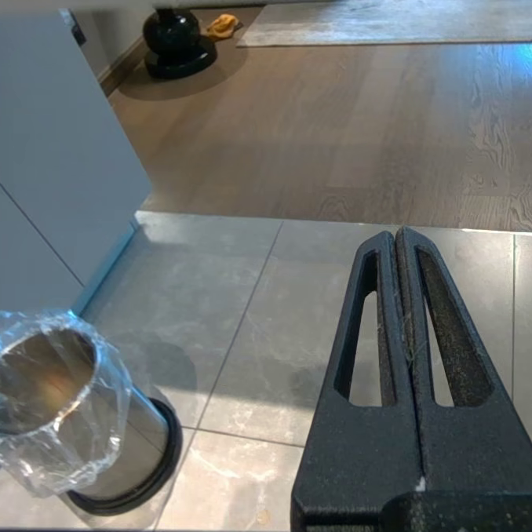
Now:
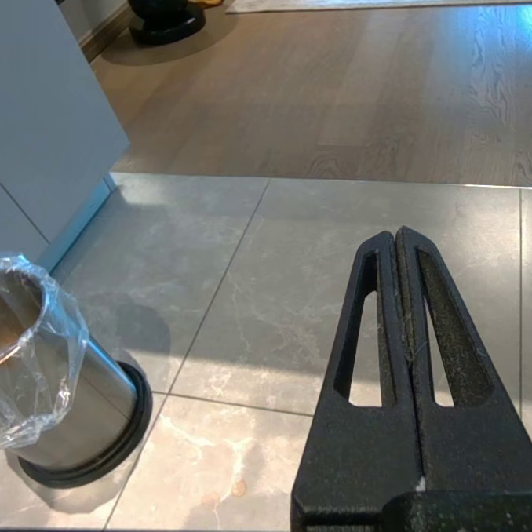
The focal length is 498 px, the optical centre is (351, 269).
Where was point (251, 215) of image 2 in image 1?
[267, 257]
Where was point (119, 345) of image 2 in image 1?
[150, 382]
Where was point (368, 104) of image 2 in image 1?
[373, 146]
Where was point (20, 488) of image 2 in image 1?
[67, 515]
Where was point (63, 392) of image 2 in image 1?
[113, 438]
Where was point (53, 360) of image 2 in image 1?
[105, 410]
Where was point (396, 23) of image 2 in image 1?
[399, 60]
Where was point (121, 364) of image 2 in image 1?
[152, 400]
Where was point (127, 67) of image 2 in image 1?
[143, 102]
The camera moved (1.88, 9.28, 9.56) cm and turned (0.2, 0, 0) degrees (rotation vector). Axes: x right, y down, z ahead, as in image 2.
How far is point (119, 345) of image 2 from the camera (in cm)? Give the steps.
Match in image 1: (150, 382)
Lens distortion: small
With the camera's turn undone = (150, 382) rotated by (-0.2, 0, 0) degrees = (150, 384)
Disparity in y = 384 - 345 = 39 px
Pixels from centre = 384 - 269 = 115 px
Depth = (focal length * move down - pixels from centre * move ahead) / disparity = (498 * 9.28 - 115 * 9.56) / 39 = (4621.44 - 1099.4) / 39 = 3522.04 / 39 = 90.3 cm
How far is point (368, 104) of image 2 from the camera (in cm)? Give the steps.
Match in image 1: (373, 146)
Lens distortion: small
With the camera's turn undone = (373, 146) rotated by (-0.2, 0, 0) degrees = (373, 148)
Disparity in y = 148 - 104 = 44 px
Pixels from centre = 148 - 269 = -121 px
Depth = (focal length * move down - pixels from centre * move ahead) / disparity = (498 * 9.28 - (-121) * 9.56) / 44 = (4621.44 - (-1156.76)) / 44 = 5778.2 / 44 = 131.3 cm
